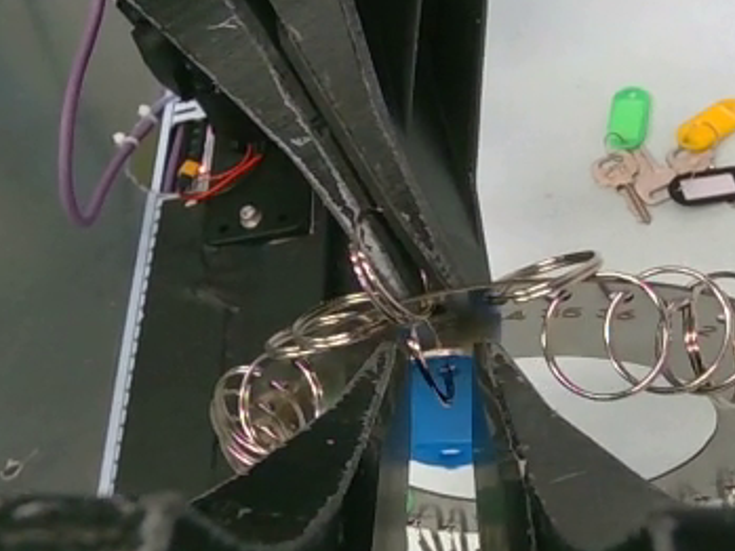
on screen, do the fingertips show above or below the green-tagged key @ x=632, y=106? Below
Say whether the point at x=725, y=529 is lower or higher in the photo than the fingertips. Lower
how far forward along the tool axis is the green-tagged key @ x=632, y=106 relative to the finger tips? 30.6cm
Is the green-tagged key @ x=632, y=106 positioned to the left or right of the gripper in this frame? Right
